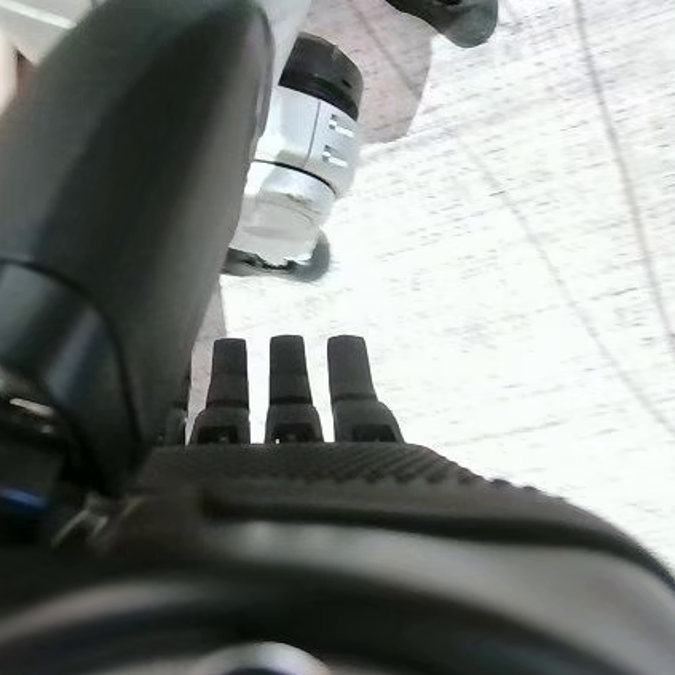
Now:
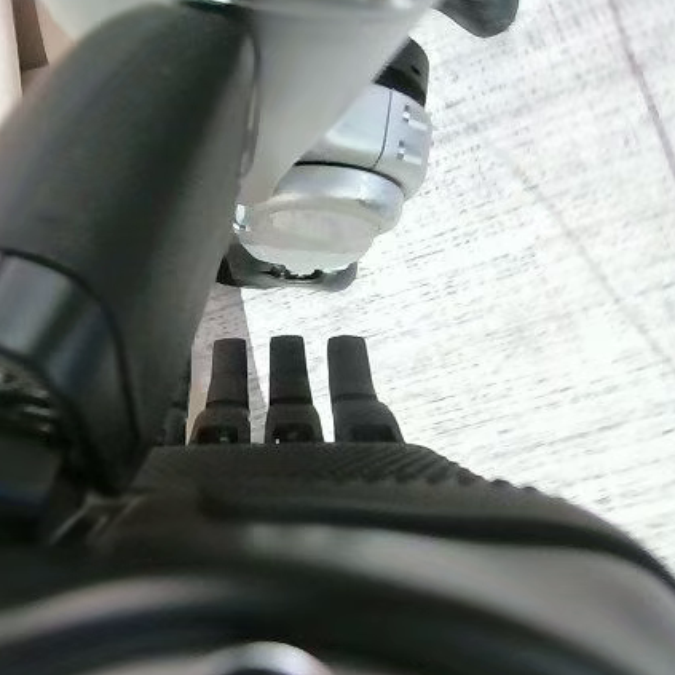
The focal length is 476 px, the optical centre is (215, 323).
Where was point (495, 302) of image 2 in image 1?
[456, 300]
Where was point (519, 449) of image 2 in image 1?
[468, 439]
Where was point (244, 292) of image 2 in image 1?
[223, 279]
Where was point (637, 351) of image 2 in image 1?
[586, 353]
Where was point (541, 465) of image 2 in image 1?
[488, 455]
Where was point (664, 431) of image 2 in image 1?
[606, 430]
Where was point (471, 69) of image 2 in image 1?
[450, 77]
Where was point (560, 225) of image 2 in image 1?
[524, 230]
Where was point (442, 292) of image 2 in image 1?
[408, 288]
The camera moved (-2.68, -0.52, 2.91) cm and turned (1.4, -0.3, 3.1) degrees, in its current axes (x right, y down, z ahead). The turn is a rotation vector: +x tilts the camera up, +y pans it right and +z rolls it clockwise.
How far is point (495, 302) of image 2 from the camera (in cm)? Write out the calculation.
Match in image 1: (456, 300)
Lens distortion: small
Without the rotation = (456, 300) rotated by (-1.4, 0.3, -3.1) degrees = (458, 299)
Parallax in x = 458 − 495 = -37 px
Pixels from centre = 458 − 215 = 243 px
Depth = (focal length × move right − pixels from centre × move ahead) / parallax = (476 × (-2.68) − 243 × 2.91) / (-37) = (-1275.68 − 707.13) / (-37) = -1982.81 / (-37) = 53.6 cm
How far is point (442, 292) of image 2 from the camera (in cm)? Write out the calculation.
Match in image 1: (408, 288)
Lens distortion: small
Without the rotation = (408, 288) rotated by (-1.4, 0.3, -3.1) degrees = (409, 289)
Parallax in x = 409 − 442 = -33 px
Pixels from centre = 409 − 215 = 194 px
Depth = (focal length × move right − pixels from centre × move ahead) / parallax = (476 × (-2.68) − 194 × 2.91) / (-33) = (-1275.68 − 564.54) / (-33) = -1840.22 / (-33) = 55.8 cm
